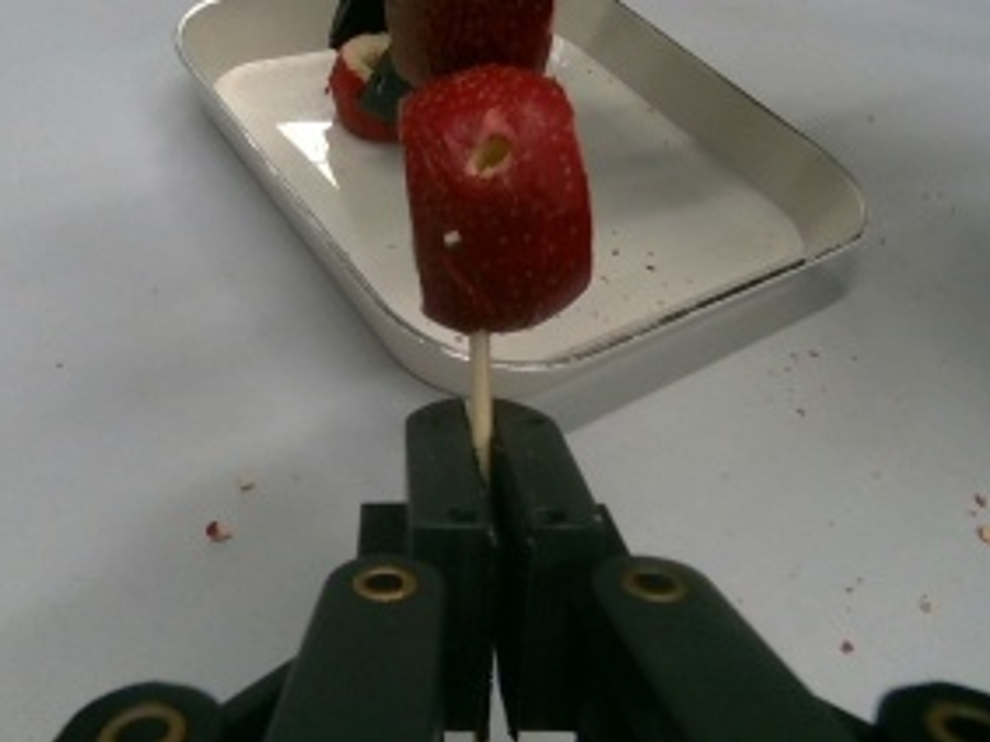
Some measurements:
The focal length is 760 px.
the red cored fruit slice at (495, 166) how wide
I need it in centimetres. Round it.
The span of the red cored fruit slice at (495, 166) from edge to edge is 2 cm.
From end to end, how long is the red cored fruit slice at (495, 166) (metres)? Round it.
The longest visible dimension of the red cored fruit slice at (495, 166) is 0.03 m.
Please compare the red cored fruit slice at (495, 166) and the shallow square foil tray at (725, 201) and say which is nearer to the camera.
Of the shallow square foil tray at (725, 201) and the red cored fruit slice at (495, 166), the one nearer the lens is the red cored fruit slice.
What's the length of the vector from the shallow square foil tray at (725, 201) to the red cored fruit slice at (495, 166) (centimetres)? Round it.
The distance of the shallow square foil tray at (725, 201) from the red cored fruit slice at (495, 166) is about 17 cm.
